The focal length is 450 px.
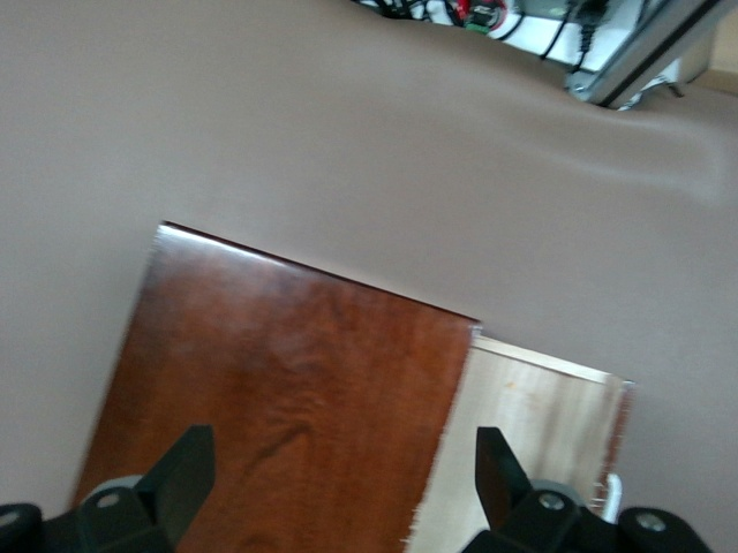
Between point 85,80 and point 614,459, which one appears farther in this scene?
point 85,80

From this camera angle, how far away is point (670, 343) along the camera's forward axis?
1.711 ft

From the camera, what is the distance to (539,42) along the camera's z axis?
541 millimetres

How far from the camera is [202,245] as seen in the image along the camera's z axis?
34.4 centimetres

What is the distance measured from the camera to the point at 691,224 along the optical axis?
525 mm

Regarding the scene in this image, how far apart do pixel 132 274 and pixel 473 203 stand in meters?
0.44

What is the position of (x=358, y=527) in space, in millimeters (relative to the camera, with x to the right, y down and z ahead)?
(-11, 181, 326)

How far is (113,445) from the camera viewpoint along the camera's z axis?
0.34m

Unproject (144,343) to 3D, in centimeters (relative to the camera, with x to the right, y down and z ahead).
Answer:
(-17.7, 4.8, 34.4)

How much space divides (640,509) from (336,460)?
0.26 metres

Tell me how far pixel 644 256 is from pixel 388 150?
0.33m

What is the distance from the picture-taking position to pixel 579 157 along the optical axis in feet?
1.76

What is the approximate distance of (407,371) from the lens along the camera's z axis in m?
0.33

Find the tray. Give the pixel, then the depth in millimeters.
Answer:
(529, 451), 408 millimeters

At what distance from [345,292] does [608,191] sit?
0.38 metres

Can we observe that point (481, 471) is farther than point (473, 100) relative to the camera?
No

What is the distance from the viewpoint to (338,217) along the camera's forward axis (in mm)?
551

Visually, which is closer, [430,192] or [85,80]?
[430,192]
